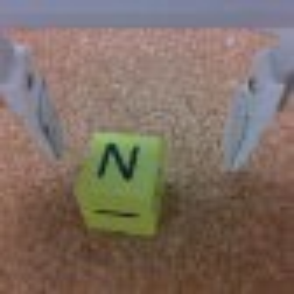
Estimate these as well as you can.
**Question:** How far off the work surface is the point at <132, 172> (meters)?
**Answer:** ~0.034 meters

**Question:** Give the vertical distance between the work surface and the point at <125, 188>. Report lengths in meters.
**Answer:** ~0.033 meters

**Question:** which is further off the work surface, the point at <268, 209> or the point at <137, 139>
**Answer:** The point at <137, 139>

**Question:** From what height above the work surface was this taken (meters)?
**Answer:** ~0.164 meters

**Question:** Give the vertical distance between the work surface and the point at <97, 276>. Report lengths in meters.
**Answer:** ~0.000 meters

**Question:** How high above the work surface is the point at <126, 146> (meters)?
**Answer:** ~0.034 meters

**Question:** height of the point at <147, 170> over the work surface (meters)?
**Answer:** ~0.034 meters

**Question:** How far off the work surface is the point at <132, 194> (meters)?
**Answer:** ~0.033 meters

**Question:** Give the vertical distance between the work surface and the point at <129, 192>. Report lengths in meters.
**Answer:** ~0.033 meters

